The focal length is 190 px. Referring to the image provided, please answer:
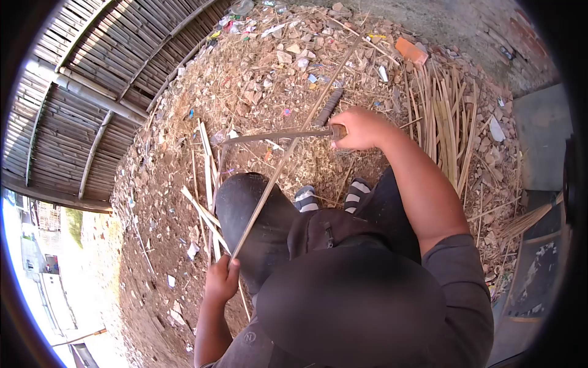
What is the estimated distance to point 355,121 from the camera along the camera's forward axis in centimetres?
33.0

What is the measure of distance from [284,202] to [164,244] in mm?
1023

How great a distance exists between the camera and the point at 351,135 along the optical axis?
34.4 centimetres

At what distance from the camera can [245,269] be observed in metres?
0.420

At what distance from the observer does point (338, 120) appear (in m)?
0.360

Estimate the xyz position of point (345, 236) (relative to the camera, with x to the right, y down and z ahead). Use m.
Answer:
(0.086, 0.087, 0.282)

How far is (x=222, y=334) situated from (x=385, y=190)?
49.6 centimetres

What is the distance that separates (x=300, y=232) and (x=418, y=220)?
0.723ft

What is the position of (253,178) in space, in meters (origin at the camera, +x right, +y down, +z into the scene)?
(-0.091, -0.006, 0.446)

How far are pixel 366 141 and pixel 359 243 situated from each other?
186 millimetres

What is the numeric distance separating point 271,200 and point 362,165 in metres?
0.486

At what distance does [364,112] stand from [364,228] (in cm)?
21.5

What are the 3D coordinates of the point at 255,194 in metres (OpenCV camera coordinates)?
(-0.083, 0.030, 0.429)

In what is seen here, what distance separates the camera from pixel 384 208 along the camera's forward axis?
369 mm

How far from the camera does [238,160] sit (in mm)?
934

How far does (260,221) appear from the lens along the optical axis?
0.411 meters

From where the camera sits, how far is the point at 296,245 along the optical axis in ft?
1.005

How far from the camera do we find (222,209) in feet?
1.402
